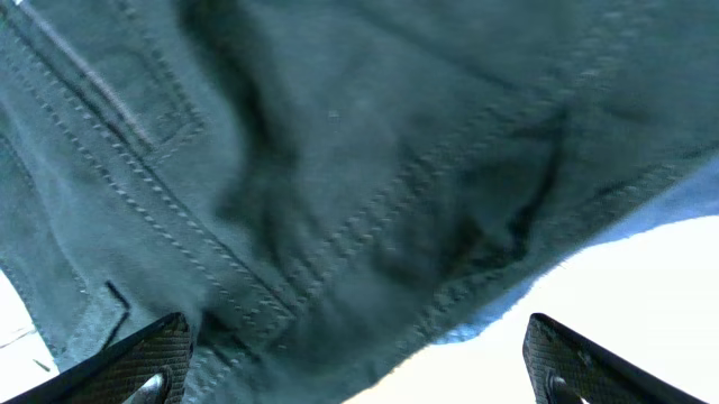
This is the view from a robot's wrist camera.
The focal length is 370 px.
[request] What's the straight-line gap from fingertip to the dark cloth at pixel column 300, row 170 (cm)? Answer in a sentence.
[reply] Distance is 5 cm.
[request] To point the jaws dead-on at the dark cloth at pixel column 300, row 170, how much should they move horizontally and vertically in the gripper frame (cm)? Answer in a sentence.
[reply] Move the gripper 2 cm to the left and 3 cm up.
